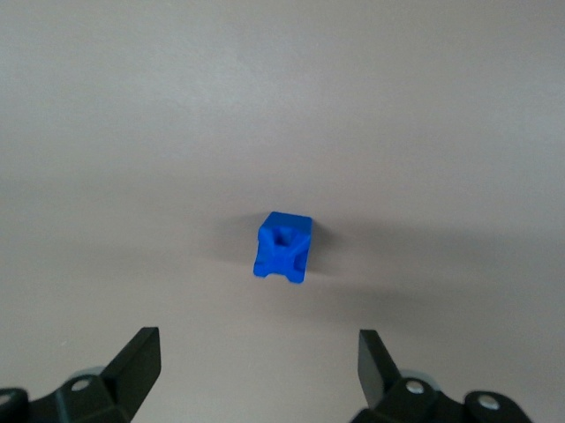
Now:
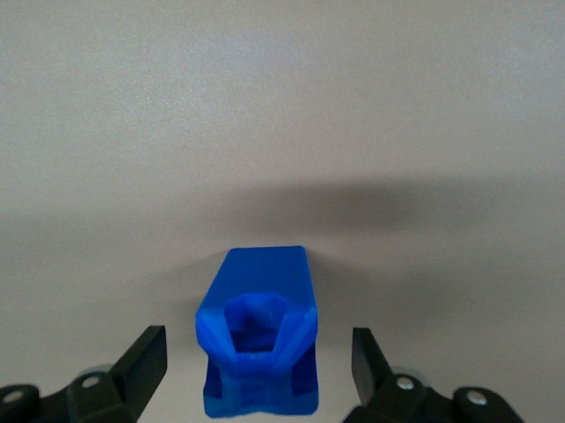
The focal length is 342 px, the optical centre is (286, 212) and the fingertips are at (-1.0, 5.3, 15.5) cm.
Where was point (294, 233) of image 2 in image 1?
[307, 210]
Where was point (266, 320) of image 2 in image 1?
[287, 239]
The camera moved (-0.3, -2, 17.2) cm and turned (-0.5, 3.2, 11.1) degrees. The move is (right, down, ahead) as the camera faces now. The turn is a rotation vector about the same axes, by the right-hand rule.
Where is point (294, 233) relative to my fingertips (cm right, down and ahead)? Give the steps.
Match in image 1: (307, 210)
Lens distortion: small
Corrected for the turn = (307, 210) rotated by (0.5, -3.2, -11.1) degrees = (287, 205)
Shift in y = 205 - 233 = -28 px
Pixels from centre = 205 - 212 = -7 px
Depth = (focal length * move down - pixels from centre * move ahead) / shift = (342 * (-2) - (-7) * 17.2) / (-28) = (-684 - (-120.4)) / (-28) = -563.6 / (-28) = 20.1 cm
Right of the camera = (x - centre x) * depth / focal length = (294 - 286) * 20.1 / 342 = 0.5 cm
Down from the camera = (y - centre y) * depth / focal length = (233 - 212) * 20.1 / 342 = 1.2 cm
From the fingertips = (right, down, depth) - fingertips = (0.5, 1.2, 20.1) - (-1.0, 5.3, 15.5) = (1.5, -4.1, 4.6) cm
If I closed now, would that point be between the fingertips? no
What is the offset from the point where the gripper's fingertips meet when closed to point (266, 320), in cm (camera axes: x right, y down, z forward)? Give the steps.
Match in image 1: (287, 239)
Lens distortion: small
Corrected for the turn = (287, 239) rotated by (0.5, -3.2, -11.1) degrees = (273, 237)
Shift in y = 237 - 320 = -83 px
Pixels from centre = 237 - 212 = 25 px
Depth = (focal length * move down - pixels from centre * move ahead) / shift = (342 * (-2) - 25 * 17.2) / (-83) = (-684 - 430) / (-83) = -1114 / (-83) = 13.4 cm
Right of the camera = (x - centre x) * depth / focal length = (266 - 286) * 13.4 / 342 = -0.8 cm
Down from the camera = (y - centre y) * depth / focal length = (320 - 212) * 13.4 / 342 = 4.2 cm
From the fingertips = (right, down, depth) - fingertips = (-0.8, 4.2, 13.4) - (-1.0, 5.3, 15.5) = (0.2, -1.1, -2.1) cm
If I closed now, would that point be between the fingertips? maybe
